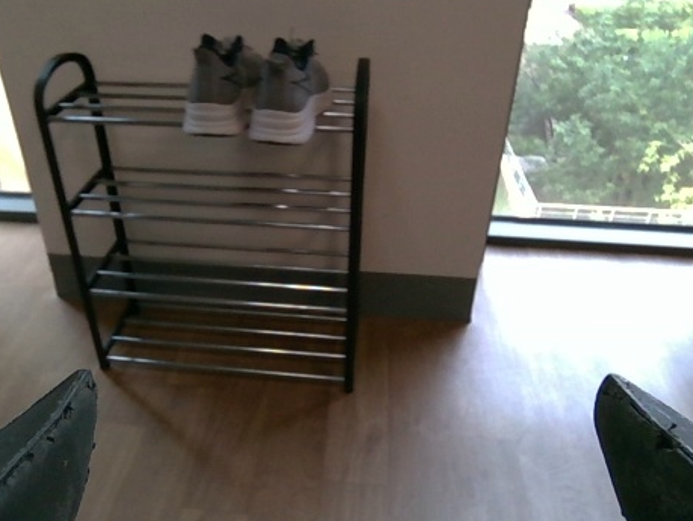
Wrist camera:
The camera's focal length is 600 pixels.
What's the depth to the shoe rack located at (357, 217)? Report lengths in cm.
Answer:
Around 95.4cm.
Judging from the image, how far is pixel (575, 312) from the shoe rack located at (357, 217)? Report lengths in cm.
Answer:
Around 58.3cm.
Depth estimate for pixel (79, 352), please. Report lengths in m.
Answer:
Around 1.113m.
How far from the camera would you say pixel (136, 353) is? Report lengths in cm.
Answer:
Around 111.9cm.
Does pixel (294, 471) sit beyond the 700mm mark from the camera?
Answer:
Yes.
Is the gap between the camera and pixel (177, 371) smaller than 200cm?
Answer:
Yes.
